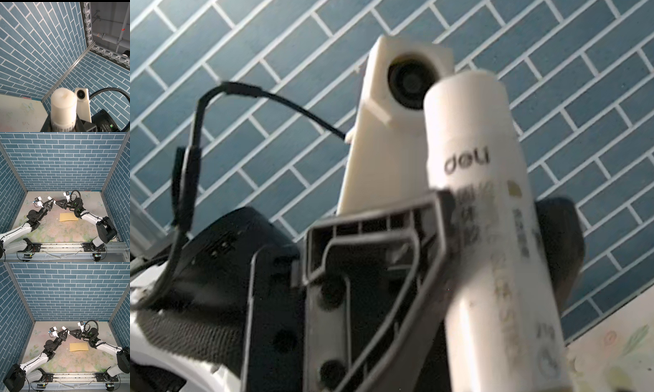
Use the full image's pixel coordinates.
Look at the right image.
(1) How far into the scene is the surface at (540, 137), counting from the camera? Tell me briefly.
Solution: The distance from the camera to the surface at (540, 137) is 63.1 centimetres.
(2) How far into the scene is the glue stick at (481, 212), counting from the camera? Tell me briefly.
Solution: The distance from the camera to the glue stick at (481, 212) is 11.0 centimetres.
(3) How far into the scene is the surface at (411, 335), counting from the camera? Tell me briefly.
Solution: The distance from the camera to the surface at (411, 335) is 11.7 centimetres.
(4) How far into the scene is the surface at (225, 353), counting from the camera? Tell me briefly.
Solution: The distance from the camera to the surface at (225, 353) is 25.4 centimetres.
